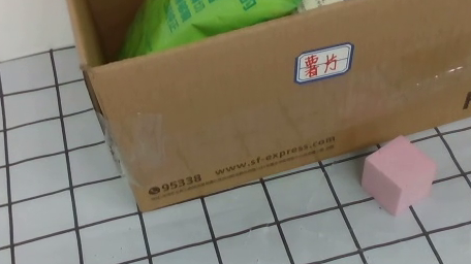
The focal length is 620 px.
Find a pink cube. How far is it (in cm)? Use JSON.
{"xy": [399, 174], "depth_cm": 42.9}
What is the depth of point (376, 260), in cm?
43.2
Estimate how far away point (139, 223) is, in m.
0.465
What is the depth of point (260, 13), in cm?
36.5
